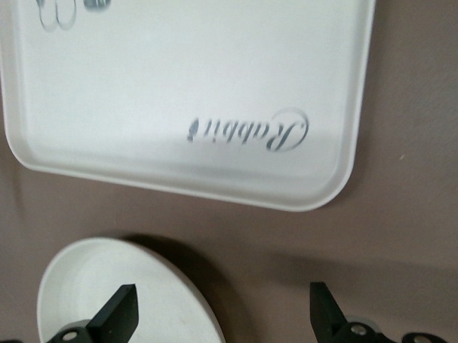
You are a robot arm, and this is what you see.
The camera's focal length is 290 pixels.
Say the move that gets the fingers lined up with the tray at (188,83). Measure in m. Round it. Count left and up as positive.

[0.03, 0.12]

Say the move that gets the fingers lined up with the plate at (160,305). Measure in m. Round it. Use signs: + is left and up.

[0.06, -0.05]

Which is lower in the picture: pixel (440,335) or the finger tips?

Pixel (440,335).

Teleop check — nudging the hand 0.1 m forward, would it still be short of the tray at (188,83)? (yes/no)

No.

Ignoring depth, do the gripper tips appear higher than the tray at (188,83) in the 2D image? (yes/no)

No.

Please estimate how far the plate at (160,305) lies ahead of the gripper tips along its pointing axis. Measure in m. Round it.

0.07

